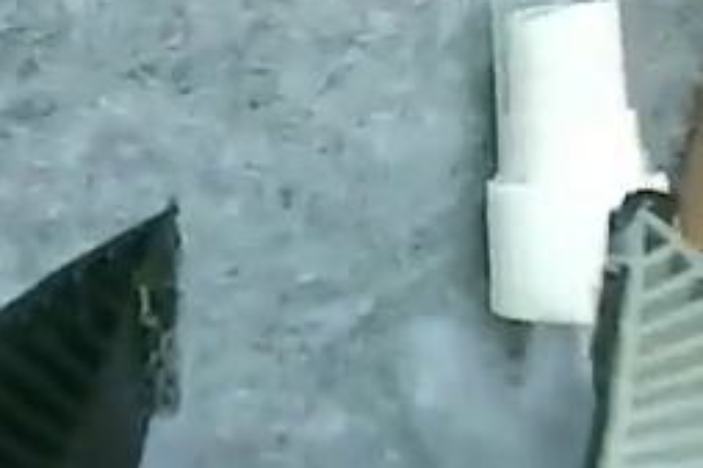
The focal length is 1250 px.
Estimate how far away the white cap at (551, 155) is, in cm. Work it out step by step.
Physical size: about 1.7 cm
Opposite edges: (499, 155), (643, 155)
Apparent size = 643 - 499 = 144 px
Distance = focal length * physical size / apparent size = 1250 * 1.7 / 144 = 14.8 cm
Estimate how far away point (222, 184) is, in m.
0.165
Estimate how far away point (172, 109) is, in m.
0.165
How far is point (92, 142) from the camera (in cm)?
16.4
